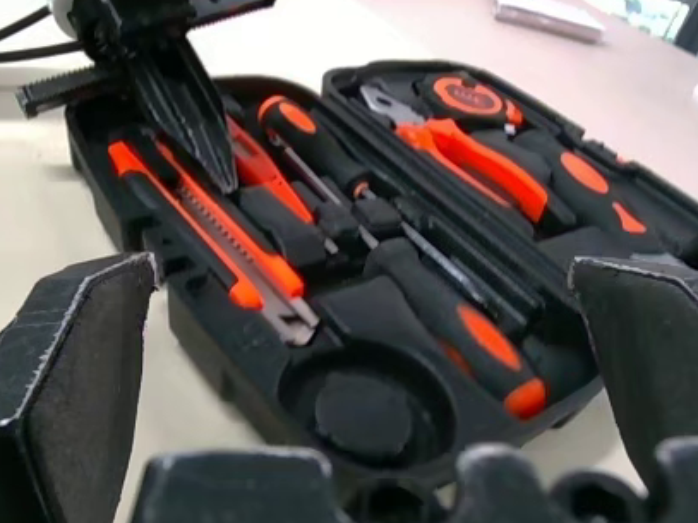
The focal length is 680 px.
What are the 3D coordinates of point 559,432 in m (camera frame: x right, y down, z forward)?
(0.081, 0.066, 0.264)

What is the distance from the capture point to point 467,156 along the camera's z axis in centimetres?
37.0

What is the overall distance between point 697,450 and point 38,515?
5.7cm

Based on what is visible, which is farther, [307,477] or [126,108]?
[126,108]

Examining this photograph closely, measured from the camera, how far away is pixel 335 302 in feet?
0.857

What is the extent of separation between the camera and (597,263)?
97 mm

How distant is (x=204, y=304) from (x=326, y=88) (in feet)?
0.605

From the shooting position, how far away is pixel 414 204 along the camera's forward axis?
0.323 metres

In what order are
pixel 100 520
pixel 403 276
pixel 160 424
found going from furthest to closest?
pixel 403 276
pixel 160 424
pixel 100 520

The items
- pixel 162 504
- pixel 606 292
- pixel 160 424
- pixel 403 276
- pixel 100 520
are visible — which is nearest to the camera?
pixel 162 504

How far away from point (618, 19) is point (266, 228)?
0.803 meters

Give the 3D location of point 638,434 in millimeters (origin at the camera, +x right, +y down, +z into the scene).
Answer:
(36, 21, 85)

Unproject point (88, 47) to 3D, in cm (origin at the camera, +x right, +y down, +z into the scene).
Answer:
(-12.1, -10.0, 30.8)

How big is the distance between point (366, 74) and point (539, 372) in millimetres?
230

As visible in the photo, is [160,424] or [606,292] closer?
[606,292]

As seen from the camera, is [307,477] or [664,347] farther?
[664,347]

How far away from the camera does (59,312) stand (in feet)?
0.229

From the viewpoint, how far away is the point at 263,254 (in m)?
0.273

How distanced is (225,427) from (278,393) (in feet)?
0.077

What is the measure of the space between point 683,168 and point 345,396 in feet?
1.323

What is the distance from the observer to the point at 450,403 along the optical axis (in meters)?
0.231

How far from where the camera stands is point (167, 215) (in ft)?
0.898

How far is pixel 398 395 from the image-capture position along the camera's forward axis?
0.234 m
